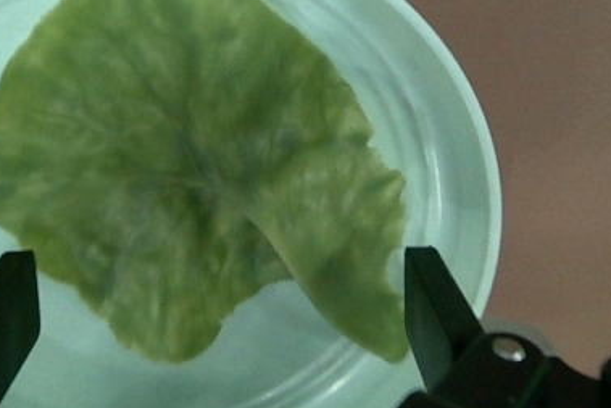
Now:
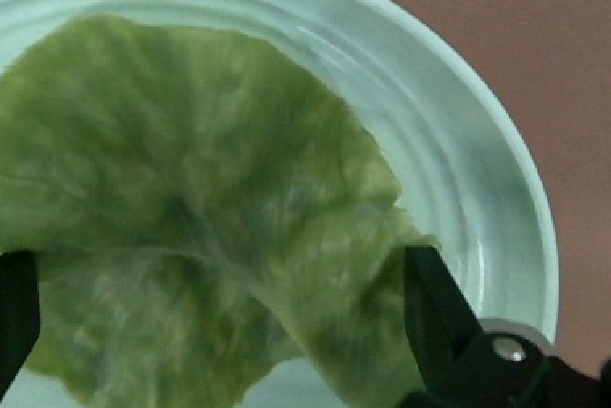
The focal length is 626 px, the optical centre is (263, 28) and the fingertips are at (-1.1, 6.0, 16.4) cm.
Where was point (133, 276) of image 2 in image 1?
[142, 201]
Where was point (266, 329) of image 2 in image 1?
[255, 253]
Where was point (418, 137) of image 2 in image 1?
[389, 92]
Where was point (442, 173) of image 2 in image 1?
[409, 123]
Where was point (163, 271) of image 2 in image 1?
[168, 196]
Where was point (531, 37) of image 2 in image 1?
[490, 10]
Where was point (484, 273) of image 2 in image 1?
[442, 211]
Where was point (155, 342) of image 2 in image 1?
[159, 258]
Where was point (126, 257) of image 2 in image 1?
[137, 184]
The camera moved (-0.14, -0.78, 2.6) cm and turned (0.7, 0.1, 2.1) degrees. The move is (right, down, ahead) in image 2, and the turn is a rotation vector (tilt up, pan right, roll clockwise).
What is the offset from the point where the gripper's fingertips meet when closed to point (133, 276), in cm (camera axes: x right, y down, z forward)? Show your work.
In image 1: (142, 201)
Lens distortion: small
Without the rotation = (142, 201) rotated by (-0.7, -0.1, -2.1) degrees = (147, 214)
Parallax in y = 214 - 276 = -62 px
Pixels from centre = 214 - 28 = 186 px
Depth = (focal length · move down - pixels from centre · move ahead) / parallax = (626 · (-0.78) - 186 · 2.6) / (-62) = (-488.28 - 483.6) / (-62) = -971.88 / (-62) = 15.7 cm
Right of the camera = (x - centre x) · depth / focal length = (133 - 263) · 15.7 / 626 = -3.3 cm
Down from the camera = (y - centre y) · depth / focal length = (276 - 28) · 15.7 / 626 = 6.2 cm
Offset = (right, down, depth) - fingertips = (-3.3, 6.2, 15.7) - (-1.1, 6.0, 16.4) = (-2.2, 0.2, -0.7) cm
Is that point where the fingertips would close? maybe
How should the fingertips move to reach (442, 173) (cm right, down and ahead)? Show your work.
In image 1: (409, 123)
Lens distortion: small
Without the rotation = (409, 123) rotated by (-0.7, -0.1, -2.1) degrees = (412, 125)
Parallax in y = 125 - 173 = -48 px
Pixels from centre = 125 - 28 = 97 px
Depth = (focal length · move down - pixels from centre · move ahead) / parallax = (626 · (-0.78) - 97 · 2.6) / (-48) = (-488.28 - 252.2) / (-48) = -740.48 / (-48) = 15.4 cm
Right of the camera = (x - centre x) · depth / focal length = (442 - 263) · 15.4 / 626 = 4.4 cm
Down from the camera = (y - centre y) · depth / focal length = (173 - 28) · 15.4 / 626 = 3.6 cm
Offset = (right, down, depth) - fingertips = (4.4, 3.6, 15.4) - (-1.1, 6.0, 16.4) = (5.5, -2.4, -1.0) cm
Is that point where the fingertips would close? no
